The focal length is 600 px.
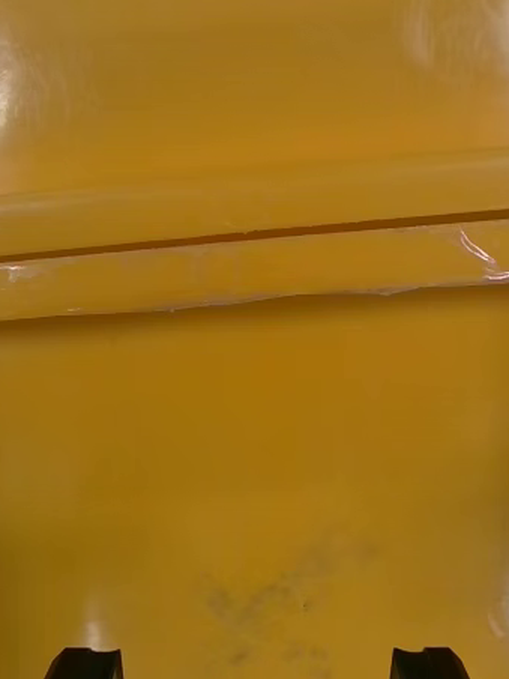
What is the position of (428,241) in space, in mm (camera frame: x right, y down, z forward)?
(45, -25, 154)

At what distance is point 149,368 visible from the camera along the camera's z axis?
22.7cm

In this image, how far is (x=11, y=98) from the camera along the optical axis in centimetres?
20.9

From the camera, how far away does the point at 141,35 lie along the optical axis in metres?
0.205

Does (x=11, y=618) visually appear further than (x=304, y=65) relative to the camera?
Yes

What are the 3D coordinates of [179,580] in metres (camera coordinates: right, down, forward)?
(-0.032, 0.101, 0.242)

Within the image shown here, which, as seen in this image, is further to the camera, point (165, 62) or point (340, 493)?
point (340, 493)

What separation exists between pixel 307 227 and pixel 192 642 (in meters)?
0.189

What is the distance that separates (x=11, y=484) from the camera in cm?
23.6

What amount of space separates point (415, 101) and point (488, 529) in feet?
0.551

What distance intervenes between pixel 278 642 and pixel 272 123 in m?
0.209

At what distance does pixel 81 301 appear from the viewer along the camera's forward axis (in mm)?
157

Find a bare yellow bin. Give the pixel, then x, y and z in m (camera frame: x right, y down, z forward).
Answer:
[272,499], at (0.007, 0.065, 0.236)

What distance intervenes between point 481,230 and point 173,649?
21.0cm

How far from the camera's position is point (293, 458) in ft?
0.764

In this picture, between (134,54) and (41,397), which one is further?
(41,397)

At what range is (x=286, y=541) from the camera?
239 millimetres

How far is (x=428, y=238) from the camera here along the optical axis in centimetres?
15.3
